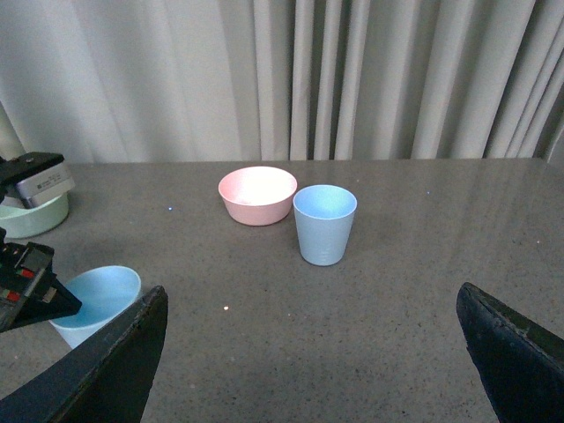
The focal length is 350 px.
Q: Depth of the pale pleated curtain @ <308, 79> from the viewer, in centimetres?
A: 61.4 cm
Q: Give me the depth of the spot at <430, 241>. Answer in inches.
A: 19.3 in
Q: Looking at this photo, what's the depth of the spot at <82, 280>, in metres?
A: 0.319 m
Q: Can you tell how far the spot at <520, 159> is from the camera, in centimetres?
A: 71.0 cm
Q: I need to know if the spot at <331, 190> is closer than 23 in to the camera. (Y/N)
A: Y
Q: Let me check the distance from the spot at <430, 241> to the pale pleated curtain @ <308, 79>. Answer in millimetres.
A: 343 mm
